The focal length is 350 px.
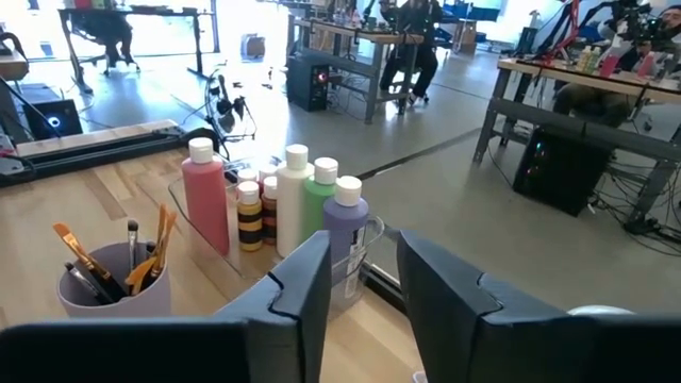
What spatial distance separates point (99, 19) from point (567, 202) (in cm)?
456.2

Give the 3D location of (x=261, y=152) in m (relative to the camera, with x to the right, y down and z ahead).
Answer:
(-0.587, -0.275, 2.617)

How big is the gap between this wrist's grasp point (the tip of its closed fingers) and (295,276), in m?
0.041

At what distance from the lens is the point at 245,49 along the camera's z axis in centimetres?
486.7

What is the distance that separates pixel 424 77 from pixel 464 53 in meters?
1.756

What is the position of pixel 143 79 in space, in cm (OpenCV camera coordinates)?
(-221.3, -124.1, 386.4)

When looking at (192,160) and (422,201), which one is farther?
(422,201)

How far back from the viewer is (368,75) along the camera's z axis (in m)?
3.259

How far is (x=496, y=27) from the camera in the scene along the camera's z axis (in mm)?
4521

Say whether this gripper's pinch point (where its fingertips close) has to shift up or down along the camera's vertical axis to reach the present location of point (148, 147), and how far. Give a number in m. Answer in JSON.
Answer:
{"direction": "up", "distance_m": 0.107}

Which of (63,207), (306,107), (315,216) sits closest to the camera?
(315,216)

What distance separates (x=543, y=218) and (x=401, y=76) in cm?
216.1

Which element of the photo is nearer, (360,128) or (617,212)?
(617,212)

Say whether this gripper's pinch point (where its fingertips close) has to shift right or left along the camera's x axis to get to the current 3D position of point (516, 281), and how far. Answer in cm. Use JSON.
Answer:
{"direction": "right", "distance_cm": 88.7}

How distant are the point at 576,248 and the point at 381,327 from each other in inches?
84.03

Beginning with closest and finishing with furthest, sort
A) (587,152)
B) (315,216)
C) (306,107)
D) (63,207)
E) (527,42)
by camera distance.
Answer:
(315,216) → (63,207) → (587,152) → (527,42) → (306,107)

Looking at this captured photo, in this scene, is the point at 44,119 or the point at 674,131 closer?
the point at 44,119

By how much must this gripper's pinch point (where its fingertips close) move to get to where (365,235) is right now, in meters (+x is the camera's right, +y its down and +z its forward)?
(0.019, 0.033, 0.270)

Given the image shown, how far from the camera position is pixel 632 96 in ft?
7.086

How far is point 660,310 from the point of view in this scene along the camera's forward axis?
5.481 ft

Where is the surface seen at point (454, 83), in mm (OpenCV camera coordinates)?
(1613, -1461, 4754)

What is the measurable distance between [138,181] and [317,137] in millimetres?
2384

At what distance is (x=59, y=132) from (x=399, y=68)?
9.298ft

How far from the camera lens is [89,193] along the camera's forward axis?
58.7 centimetres

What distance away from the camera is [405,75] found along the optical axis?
3.503 meters

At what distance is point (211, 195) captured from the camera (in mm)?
432

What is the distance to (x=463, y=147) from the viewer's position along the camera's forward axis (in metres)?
3.156
